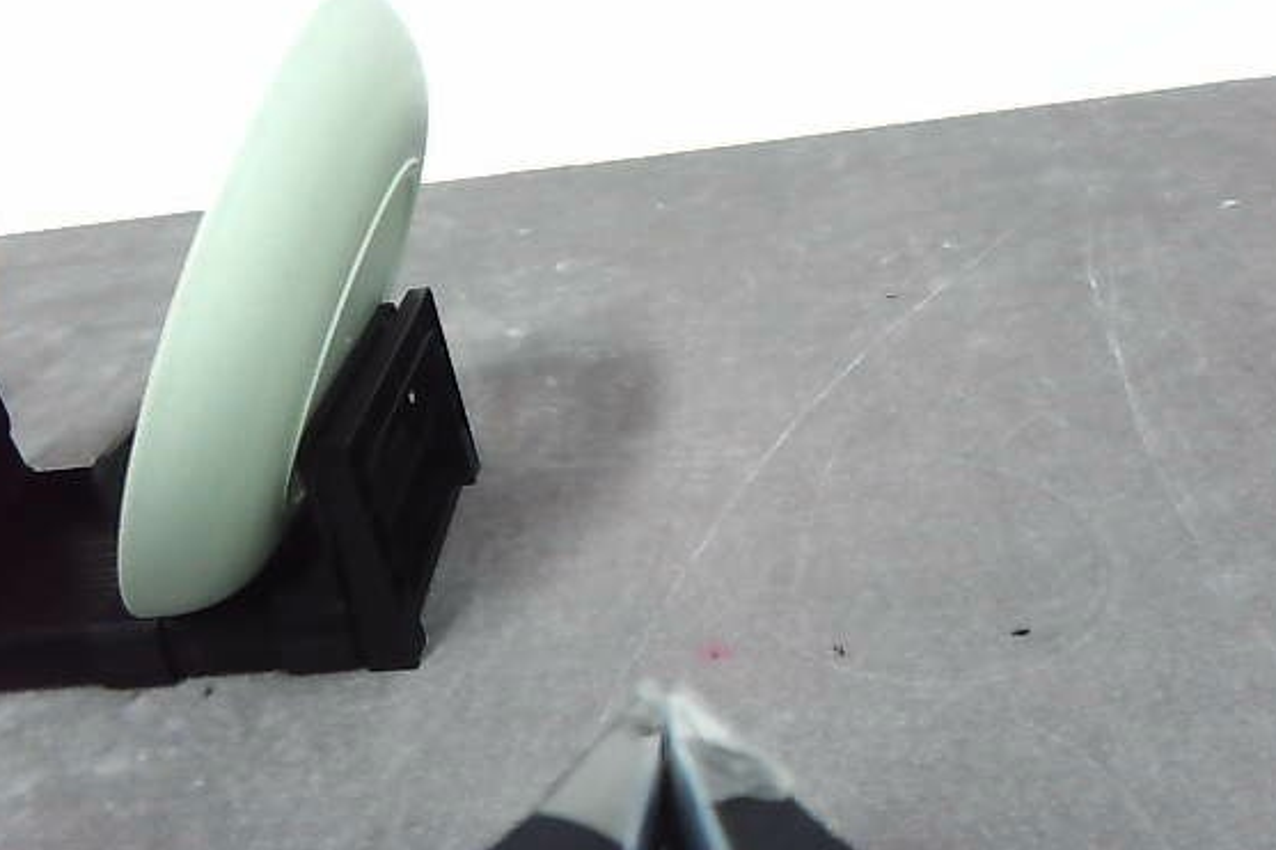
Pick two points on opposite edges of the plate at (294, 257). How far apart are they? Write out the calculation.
Physical size ~ 17.4 cm
Opposite edges: (131, 610), (405, 32)
Size in the image = sqrt((405 - 131)**2 + (610 - 32)**2) = 640 px
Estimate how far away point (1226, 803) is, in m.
0.245
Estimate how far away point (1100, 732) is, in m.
0.267
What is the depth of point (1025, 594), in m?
0.312
